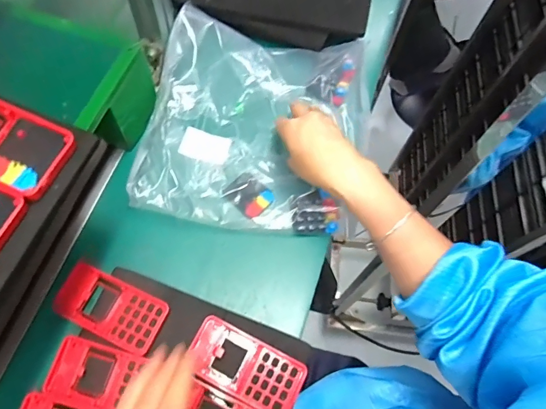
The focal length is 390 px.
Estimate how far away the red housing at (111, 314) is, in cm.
44.2
